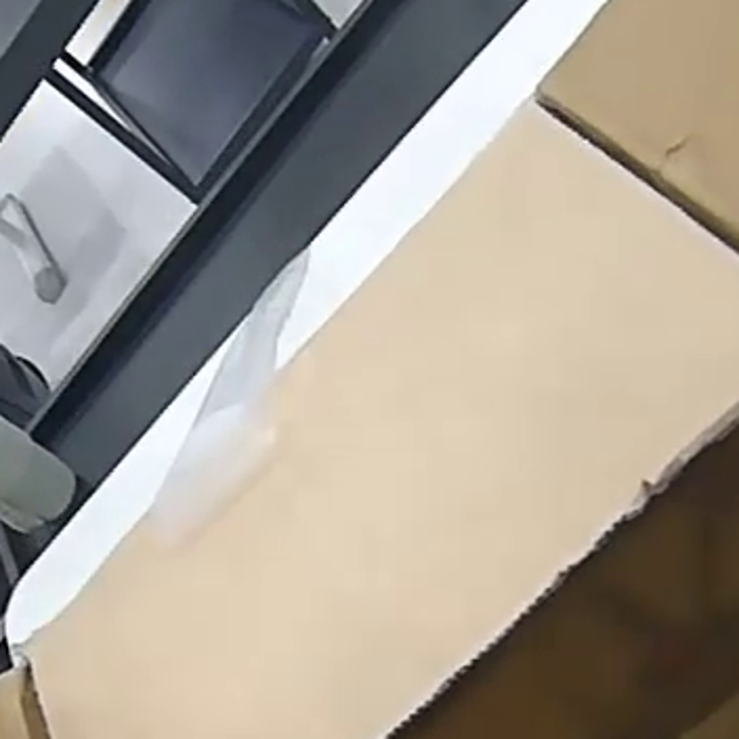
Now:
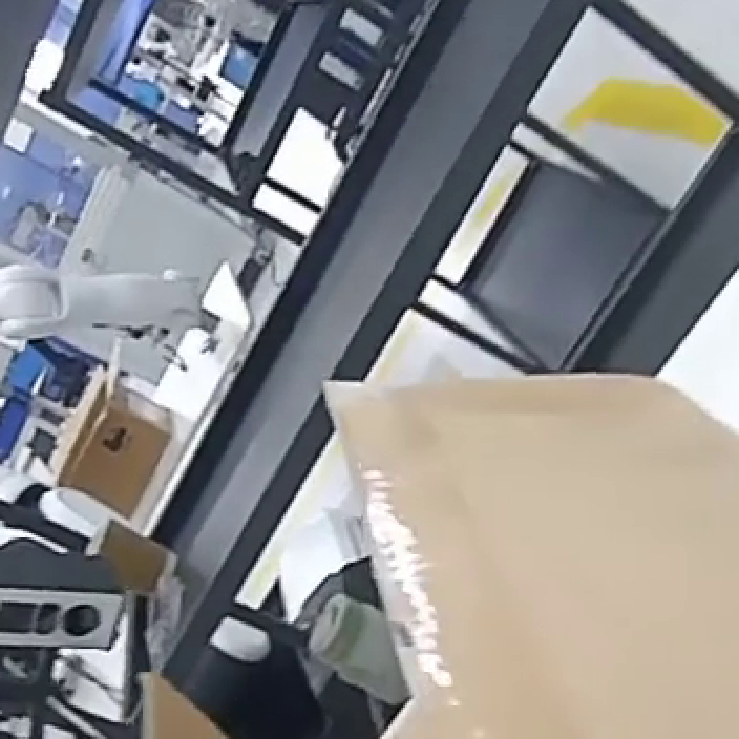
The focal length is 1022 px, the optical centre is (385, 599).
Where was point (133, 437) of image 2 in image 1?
out of view
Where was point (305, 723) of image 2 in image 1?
out of view
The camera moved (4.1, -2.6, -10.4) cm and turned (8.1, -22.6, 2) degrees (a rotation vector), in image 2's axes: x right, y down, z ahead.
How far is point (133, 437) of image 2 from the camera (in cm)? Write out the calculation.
In image 1: out of view, so can't triangulate
Depth by eye ≈ 172.9 cm
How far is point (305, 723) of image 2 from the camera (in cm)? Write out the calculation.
In image 1: out of view, so can't triangulate
Depth by eye ≈ 150.3 cm
